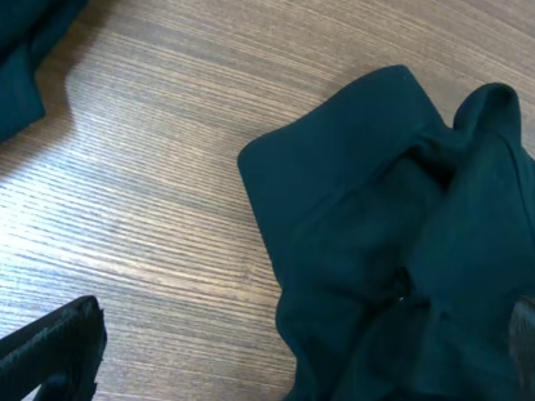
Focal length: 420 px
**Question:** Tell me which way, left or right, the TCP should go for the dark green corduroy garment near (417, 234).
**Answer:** right

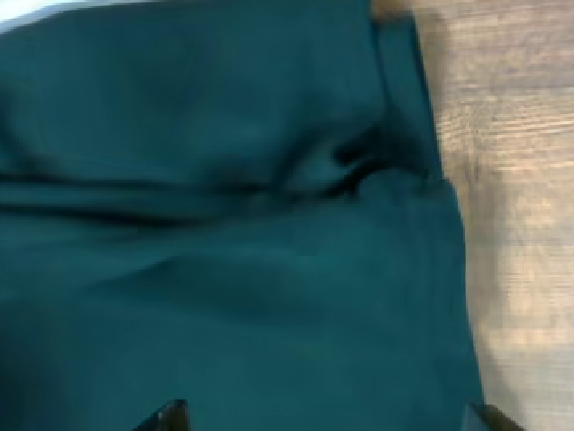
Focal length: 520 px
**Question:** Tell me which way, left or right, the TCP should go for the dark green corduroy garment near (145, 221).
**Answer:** left

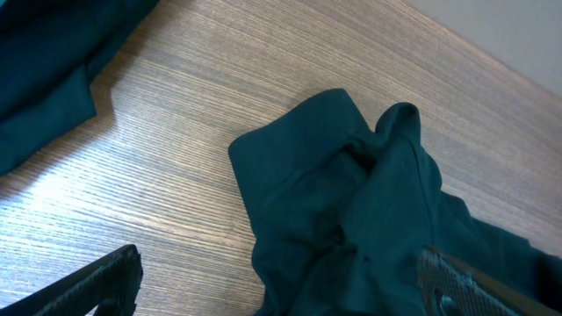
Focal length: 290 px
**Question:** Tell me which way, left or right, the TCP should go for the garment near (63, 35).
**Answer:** left

